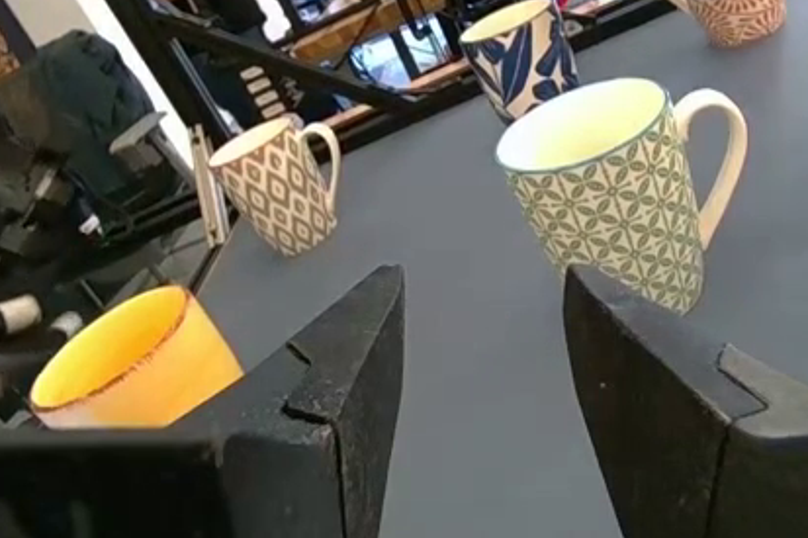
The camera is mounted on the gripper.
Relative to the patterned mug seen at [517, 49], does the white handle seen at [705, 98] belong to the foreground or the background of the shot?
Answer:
The foreground
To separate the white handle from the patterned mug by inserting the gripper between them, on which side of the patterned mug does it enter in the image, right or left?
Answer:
Right
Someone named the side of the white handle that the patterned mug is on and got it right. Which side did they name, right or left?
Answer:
Left
